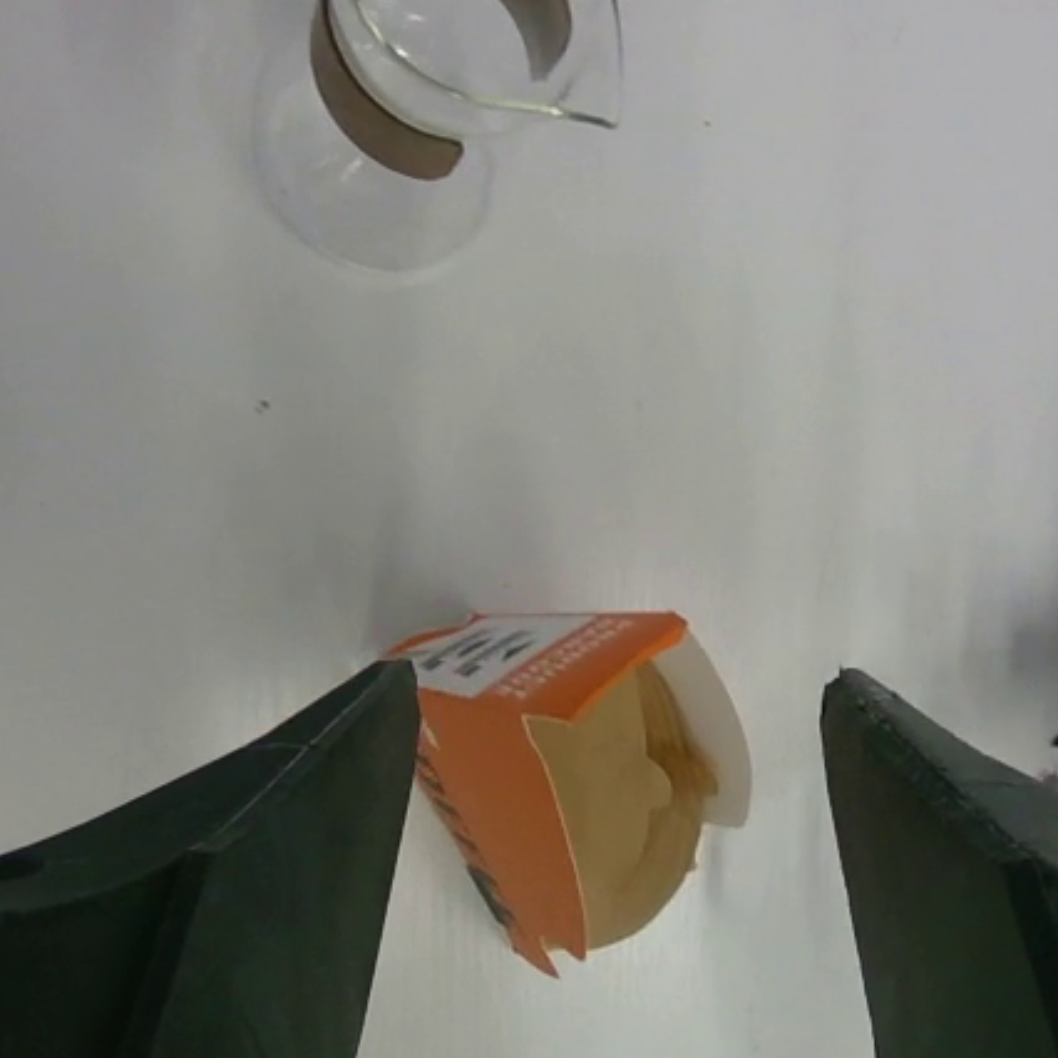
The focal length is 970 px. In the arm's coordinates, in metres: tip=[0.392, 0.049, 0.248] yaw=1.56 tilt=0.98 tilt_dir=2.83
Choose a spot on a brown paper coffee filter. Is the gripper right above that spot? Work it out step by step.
Brown paper coffee filter: pixel (632, 781)
Where the gripper would land: (375, 650)
Offset right in the picture ~ 0.065 m
Offset up in the picture ~ -0.039 m
Picture right, in the arm's axes = (cos(yaw), sin(yaw)) = (cos(1.56), sin(1.56)) = (0.011, 1.000)
Picture up, in the arm's axes = (-sin(yaw), cos(yaw)) = (-1.000, 0.011)
Move = offset right * picture right + offset up * picture up = 0.065 * (0.011, 1.000) + (-0.039) * (-1.000, 0.011) = (0.040, 0.065) m
Target = tip + move = (0.392, 0.049) + (0.040, 0.065) = (0.432, 0.114) m
Length of the move = sqrt(0.040**2 + 0.065**2) = 0.076 m
Lined up (within 0.02 m)? 0.076 >= 0.02, so no
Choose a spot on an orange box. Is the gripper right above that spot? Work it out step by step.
Orange box: pixel (550, 803)
Where the gripper would land: (375, 650)
Offset right in the picture ~ 0.027 m
Offset up in the picture ~ -0.038 m
Picture right, in the arm's axes = (cos(yaw), sin(yaw)) = (cos(1.56), sin(1.56)) = (0.011, 1.000)
Picture up, in the arm's axes = (-sin(yaw), cos(yaw)) = (-1.000, 0.011)
Move = offset right * picture right + offset up * picture up = 0.027 * (0.011, 1.000) + (-0.038) * (-1.000, 0.011) = (0.038, 0.027) m
Target = tip + move = (0.392, 0.049) + (0.038, 0.027) = (0.430, 0.076) m
Length of the move = sqrt(0.038**2 + 0.027**2) = 0.047 m
Lined up (within 0.02 m)? 0.047 >= 0.02, so no
